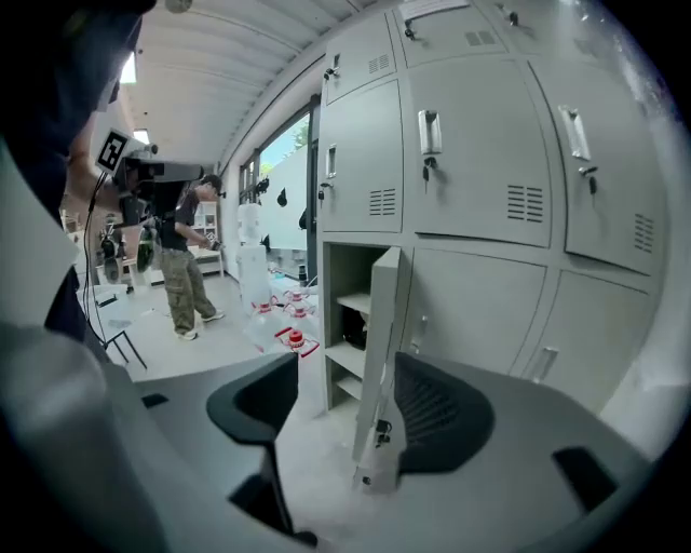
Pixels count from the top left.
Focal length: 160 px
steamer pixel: Not in this picture
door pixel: (380,347)
